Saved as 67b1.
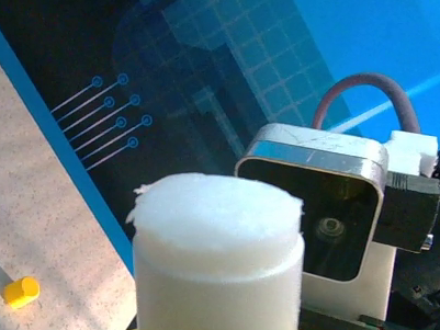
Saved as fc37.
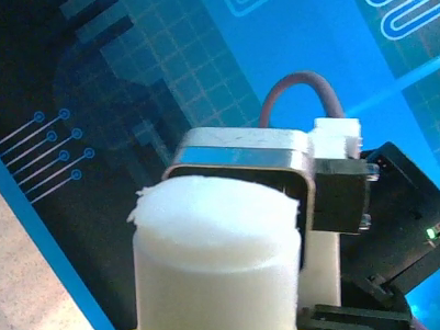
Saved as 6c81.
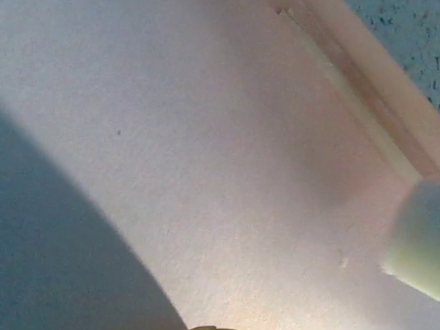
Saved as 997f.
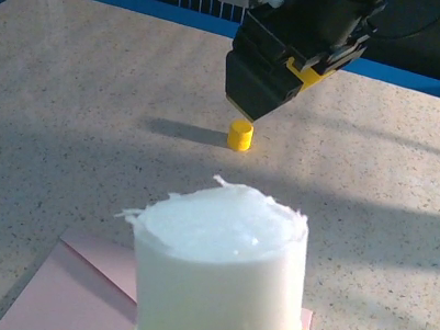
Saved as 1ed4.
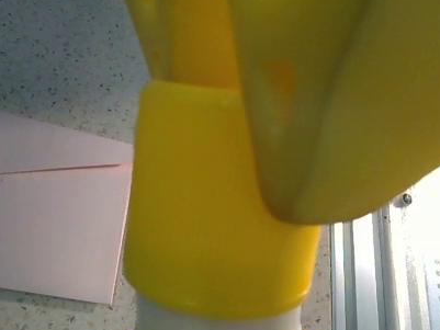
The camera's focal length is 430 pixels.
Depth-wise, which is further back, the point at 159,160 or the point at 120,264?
the point at 120,264
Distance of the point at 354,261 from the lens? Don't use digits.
thirty-three centimetres
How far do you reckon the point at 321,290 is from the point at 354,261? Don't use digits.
four centimetres
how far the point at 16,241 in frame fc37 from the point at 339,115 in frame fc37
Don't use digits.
fifty-seven centimetres
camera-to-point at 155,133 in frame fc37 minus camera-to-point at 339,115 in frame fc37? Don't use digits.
fifty-two centimetres
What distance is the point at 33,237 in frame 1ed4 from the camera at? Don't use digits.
twenty-four centimetres
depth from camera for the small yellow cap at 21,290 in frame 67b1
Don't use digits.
forty-two centimetres
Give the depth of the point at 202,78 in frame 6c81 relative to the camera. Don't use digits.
ten centimetres
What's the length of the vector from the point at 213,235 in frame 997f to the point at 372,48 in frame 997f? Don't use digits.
sixty-nine centimetres
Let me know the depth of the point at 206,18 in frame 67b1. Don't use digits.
sixty-five centimetres
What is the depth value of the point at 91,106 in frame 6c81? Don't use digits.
eight centimetres
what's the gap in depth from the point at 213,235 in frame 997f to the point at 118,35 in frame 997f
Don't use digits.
fifty-seven centimetres
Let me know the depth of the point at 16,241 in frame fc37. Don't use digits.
sixty-one centimetres
